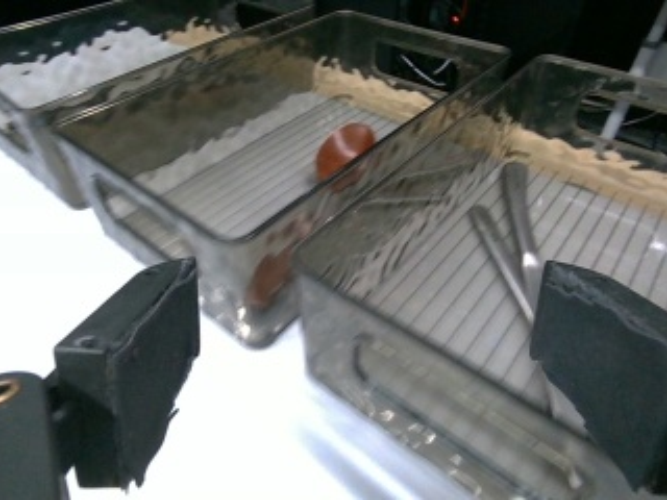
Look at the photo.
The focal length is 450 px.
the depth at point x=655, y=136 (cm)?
153.5 cm from the camera.

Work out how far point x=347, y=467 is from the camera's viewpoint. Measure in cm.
18.6 cm from the camera.

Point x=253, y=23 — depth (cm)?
It's roughly 47.1 cm from the lens.

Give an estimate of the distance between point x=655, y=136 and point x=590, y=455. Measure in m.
The distance is about 1.789 m.

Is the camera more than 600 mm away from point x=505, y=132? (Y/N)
N.

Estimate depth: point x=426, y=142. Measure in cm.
Approximately 25.9 cm.

